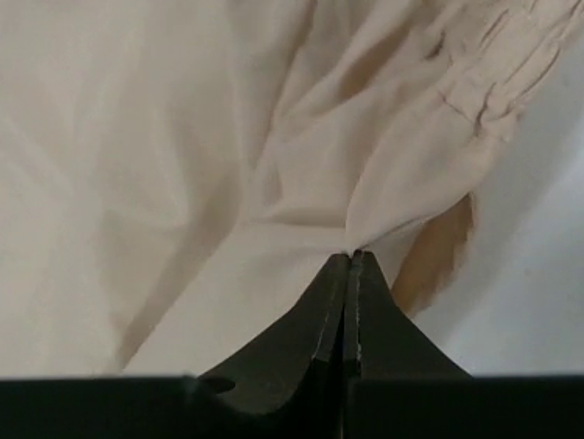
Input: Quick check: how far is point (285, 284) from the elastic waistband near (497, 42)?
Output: 0.131 metres
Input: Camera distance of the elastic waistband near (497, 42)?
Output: 0.201 metres
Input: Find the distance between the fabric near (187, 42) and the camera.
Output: 0.272 metres
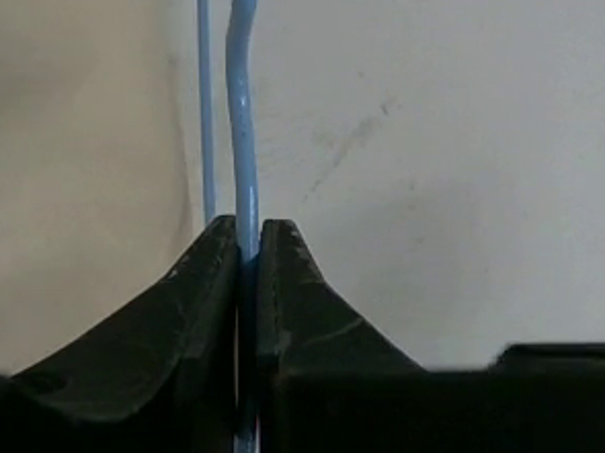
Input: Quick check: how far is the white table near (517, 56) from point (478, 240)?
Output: 0.084 metres
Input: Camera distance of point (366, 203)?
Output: 0.317 metres
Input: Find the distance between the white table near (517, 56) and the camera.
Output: 0.352 metres
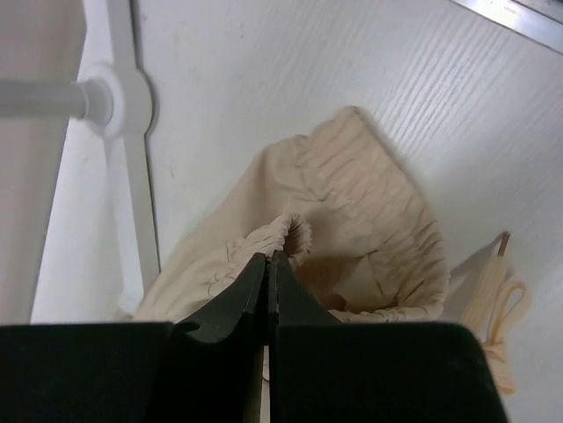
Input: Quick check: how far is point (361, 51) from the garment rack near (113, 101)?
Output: 0.183 metres
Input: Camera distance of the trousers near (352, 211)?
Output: 0.208 metres
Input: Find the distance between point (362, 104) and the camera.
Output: 0.206 metres
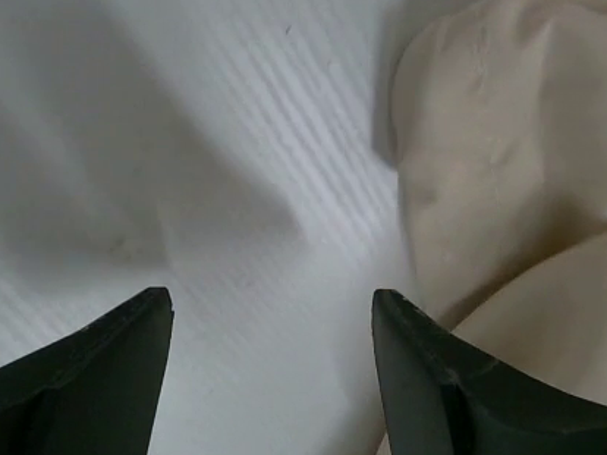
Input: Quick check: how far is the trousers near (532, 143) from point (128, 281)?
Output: 0.127 metres
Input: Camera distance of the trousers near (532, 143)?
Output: 0.177 metres
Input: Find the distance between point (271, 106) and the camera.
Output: 0.151 metres
